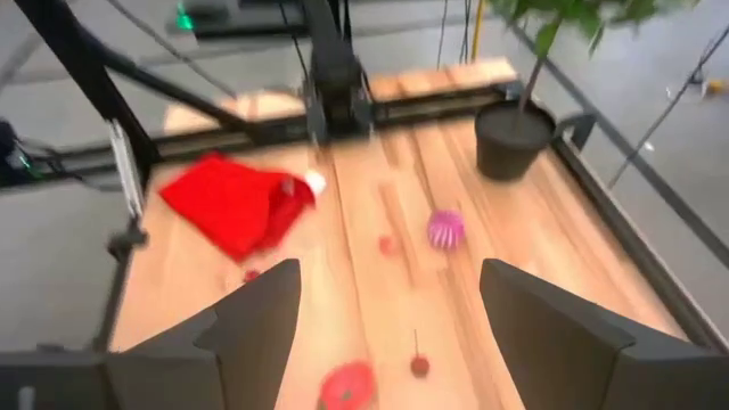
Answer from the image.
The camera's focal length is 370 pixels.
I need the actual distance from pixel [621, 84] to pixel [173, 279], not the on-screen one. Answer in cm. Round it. 252
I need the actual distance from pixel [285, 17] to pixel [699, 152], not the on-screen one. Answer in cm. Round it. 205
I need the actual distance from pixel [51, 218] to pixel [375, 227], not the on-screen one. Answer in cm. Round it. 175
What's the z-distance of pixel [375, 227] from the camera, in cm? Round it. 58
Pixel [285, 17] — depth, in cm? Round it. 90
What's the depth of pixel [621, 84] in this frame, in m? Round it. 2.12
